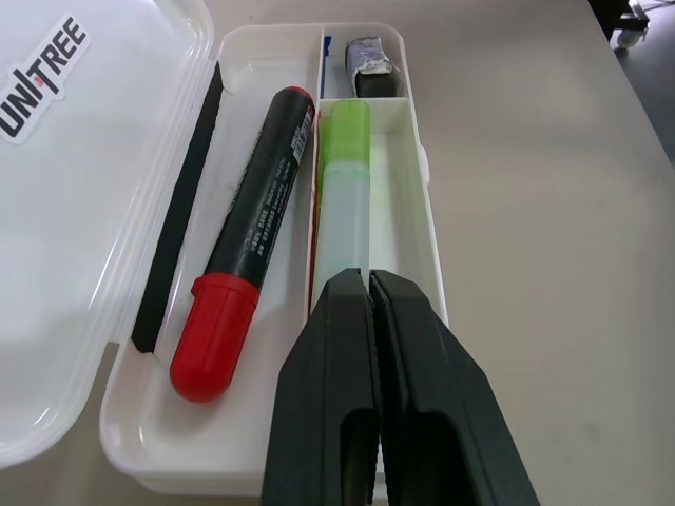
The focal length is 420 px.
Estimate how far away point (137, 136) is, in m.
0.15
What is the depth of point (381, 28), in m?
0.20
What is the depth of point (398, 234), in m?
0.14
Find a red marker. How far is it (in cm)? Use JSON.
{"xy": [248, 240], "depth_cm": 13.0}
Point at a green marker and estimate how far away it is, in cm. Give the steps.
Location: (346, 207)
Edges: (319, 202), (369, 204)
Apparent span = √((369 − 319)² + (204 − 202)²) = 50 px
Physical span ≈ 1.7 cm
Depth = focal length × physical span ÷ apparent span = 420 × 1.7 ÷ 50 = 14.3 cm
